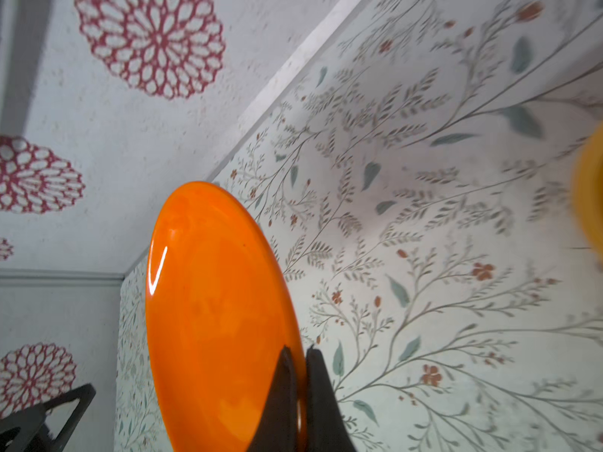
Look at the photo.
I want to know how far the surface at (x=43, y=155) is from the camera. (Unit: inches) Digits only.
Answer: 16.9
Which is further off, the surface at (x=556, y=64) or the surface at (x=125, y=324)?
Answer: surface at (x=125, y=324)
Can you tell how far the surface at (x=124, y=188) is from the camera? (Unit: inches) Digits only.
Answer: 21.2
